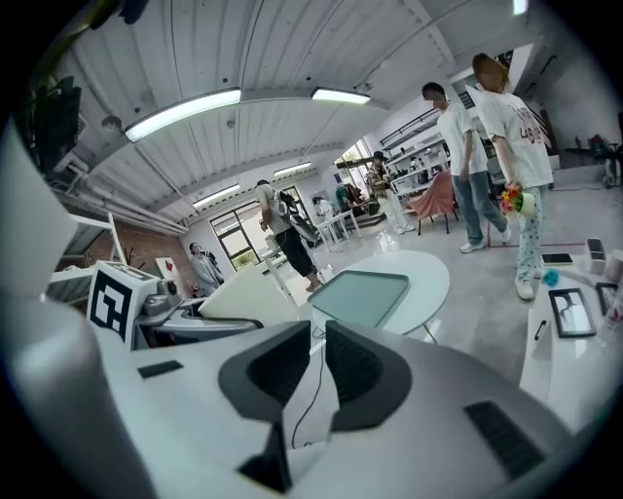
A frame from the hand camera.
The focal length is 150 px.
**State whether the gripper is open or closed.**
The gripper looks nearly closed, with only a narrow gap between its jaws.

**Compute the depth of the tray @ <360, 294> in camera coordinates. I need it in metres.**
0.46

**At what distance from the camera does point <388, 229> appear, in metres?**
3.11

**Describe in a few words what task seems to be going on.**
Approaching a table with a tray

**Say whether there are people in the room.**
Yes, several people are standing or walking in the room.

